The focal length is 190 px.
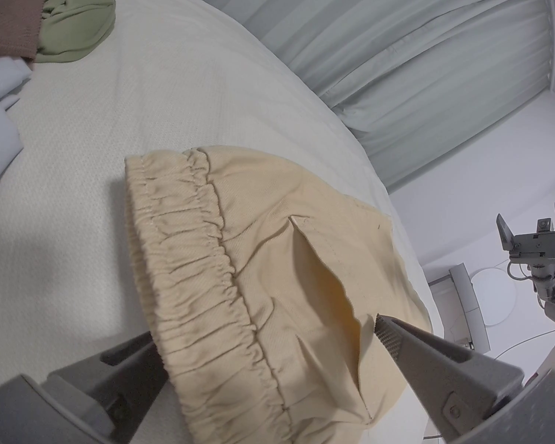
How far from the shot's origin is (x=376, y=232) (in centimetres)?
26.5

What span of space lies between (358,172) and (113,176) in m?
0.569

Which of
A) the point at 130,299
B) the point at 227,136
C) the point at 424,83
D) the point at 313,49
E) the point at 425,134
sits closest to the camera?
the point at 130,299

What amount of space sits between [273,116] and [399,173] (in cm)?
192.8

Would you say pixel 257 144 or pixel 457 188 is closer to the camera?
pixel 257 144

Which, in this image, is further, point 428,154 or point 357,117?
point 428,154

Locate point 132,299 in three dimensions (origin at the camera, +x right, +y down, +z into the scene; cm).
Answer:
(-5.7, 3.0, 6.2)

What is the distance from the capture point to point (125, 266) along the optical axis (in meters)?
0.065

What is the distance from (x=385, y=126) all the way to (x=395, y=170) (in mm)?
577

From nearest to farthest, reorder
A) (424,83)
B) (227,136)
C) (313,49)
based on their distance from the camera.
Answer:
1. (227,136)
2. (313,49)
3. (424,83)

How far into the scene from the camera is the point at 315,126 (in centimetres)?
41.4

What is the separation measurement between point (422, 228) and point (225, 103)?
2102 millimetres

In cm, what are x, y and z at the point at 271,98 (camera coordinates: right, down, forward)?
(-1.1, -20.3, 28.4)

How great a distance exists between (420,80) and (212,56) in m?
1.452

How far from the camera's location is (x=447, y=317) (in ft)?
5.485

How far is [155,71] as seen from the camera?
0.406 feet

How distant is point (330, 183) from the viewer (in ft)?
0.901

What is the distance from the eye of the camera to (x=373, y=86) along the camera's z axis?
3.361 ft

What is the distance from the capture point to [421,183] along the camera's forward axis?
66.09 inches

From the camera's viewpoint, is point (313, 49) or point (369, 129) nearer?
point (313, 49)

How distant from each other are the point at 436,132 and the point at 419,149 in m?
0.228

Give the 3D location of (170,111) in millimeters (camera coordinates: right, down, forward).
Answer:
(-79, -81, 119)

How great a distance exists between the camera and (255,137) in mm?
183
